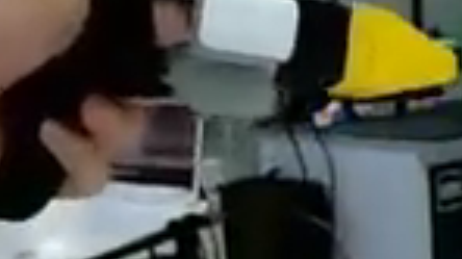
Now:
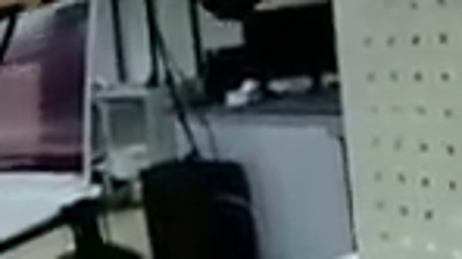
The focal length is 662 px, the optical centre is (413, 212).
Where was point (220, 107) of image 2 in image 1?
[308, 127]
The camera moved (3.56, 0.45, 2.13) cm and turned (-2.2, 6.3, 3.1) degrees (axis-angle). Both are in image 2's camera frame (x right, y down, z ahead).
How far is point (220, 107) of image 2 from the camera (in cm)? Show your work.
In image 1: (308, 127)
Lens distortion: too large to triangulate
Estimated depth ≈ 288.7 cm
